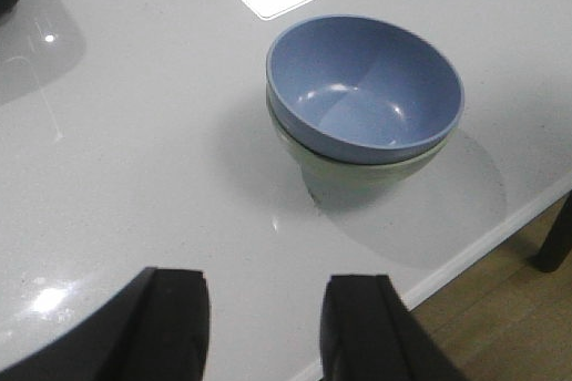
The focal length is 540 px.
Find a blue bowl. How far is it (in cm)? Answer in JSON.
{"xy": [361, 91], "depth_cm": 42.7}
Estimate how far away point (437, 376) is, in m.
0.083
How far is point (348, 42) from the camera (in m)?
0.416
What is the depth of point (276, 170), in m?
0.411
